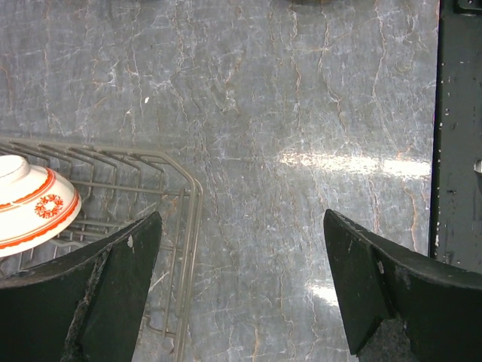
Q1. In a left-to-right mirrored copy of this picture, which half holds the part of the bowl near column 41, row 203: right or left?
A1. Right

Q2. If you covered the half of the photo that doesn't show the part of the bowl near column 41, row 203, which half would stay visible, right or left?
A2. Left

